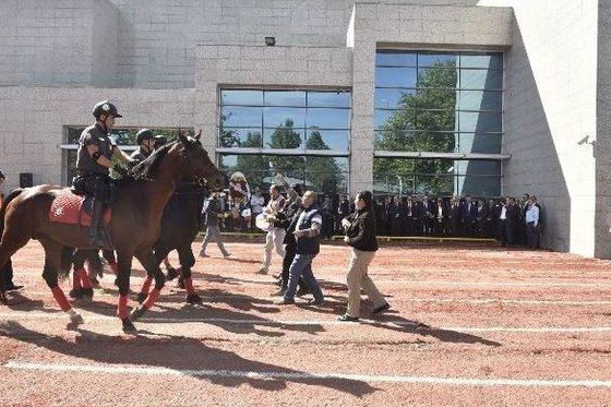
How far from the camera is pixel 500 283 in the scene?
41.5ft

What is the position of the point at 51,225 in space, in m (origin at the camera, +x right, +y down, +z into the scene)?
(-3.31, 0.28, 7.72)

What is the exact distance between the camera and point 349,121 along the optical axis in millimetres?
27123

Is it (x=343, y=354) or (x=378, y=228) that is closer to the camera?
(x=343, y=354)

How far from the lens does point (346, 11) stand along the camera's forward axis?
1352 inches

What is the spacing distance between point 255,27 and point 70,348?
29.9 meters

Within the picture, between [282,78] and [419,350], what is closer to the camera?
[419,350]

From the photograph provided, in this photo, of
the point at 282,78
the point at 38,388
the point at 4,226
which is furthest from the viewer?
the point at 282,78

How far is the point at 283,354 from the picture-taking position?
263 inches

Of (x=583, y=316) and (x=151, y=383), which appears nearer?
(x=151, y=383)

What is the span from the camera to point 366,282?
8803mm

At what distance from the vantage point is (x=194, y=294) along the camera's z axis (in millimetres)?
9543

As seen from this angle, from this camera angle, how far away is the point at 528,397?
537 centimetres

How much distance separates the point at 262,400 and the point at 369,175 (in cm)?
2129

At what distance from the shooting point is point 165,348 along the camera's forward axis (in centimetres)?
673

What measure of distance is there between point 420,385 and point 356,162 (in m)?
20.7

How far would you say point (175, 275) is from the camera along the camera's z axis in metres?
10.7

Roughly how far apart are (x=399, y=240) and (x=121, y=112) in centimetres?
1439

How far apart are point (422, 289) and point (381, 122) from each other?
16641 millimetres

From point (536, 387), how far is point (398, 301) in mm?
4576

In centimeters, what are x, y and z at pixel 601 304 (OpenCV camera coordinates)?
(507, 174, 1017)

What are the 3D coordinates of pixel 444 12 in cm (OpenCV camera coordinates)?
(618, -849, 2624)

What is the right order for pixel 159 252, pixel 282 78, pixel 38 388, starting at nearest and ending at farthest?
1. pixel 38 388
2. pixel 159 252
3. pixel 282 78
